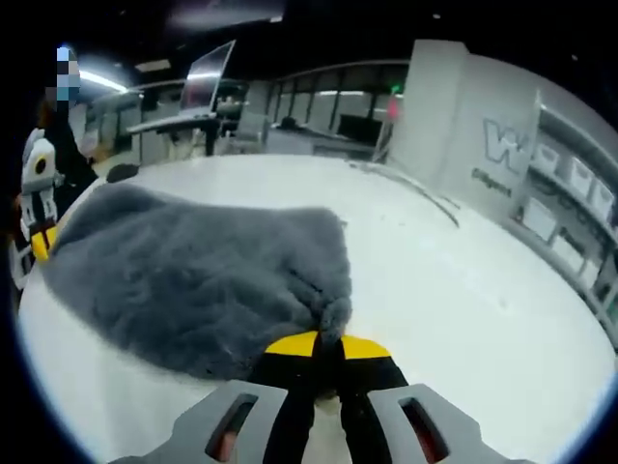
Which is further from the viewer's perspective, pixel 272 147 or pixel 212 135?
pixel 272 147

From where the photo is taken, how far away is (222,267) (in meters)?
0.132

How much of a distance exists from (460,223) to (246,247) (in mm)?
513

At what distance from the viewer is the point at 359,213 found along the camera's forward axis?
343 mm

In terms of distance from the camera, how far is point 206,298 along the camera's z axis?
0.110 m

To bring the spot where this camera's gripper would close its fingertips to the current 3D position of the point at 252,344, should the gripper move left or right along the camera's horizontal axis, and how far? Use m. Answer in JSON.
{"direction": "left", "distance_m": 0.049}

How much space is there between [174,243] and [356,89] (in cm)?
407.8

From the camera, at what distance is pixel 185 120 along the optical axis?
0.395 meters

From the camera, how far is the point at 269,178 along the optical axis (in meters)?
0.418

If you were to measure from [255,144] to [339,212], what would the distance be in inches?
127.56

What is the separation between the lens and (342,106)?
3.417 meters

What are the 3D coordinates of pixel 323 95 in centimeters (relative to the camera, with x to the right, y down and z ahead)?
(5.7, -313.9, 365.7)

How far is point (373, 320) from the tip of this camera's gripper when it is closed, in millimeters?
44

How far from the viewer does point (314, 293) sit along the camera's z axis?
130 mm

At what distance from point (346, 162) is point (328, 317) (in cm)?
75.9

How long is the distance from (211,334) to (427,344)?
16.0 centimetres

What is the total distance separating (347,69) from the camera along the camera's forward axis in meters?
3.028

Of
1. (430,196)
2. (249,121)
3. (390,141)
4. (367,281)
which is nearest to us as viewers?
(367,281)

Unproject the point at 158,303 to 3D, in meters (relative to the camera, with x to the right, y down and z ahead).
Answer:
(-0.103, 0.040, 0.094)

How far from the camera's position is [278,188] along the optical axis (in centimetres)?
37.0

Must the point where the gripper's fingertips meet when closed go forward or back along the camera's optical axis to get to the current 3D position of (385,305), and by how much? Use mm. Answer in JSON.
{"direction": "forward", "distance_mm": 44}

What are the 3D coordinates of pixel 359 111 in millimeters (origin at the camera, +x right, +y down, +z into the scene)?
(694, -2311, 3141)

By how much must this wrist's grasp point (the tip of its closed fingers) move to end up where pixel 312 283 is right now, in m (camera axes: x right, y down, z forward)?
(-0.017, -0.026, 0.008)

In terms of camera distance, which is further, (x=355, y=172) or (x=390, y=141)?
(x=390, y=141)

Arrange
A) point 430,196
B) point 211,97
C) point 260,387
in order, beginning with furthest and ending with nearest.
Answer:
point 430,196
point 211,97
point 260,387

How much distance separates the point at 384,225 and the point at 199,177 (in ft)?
1.253

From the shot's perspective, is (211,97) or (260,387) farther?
(211,97)
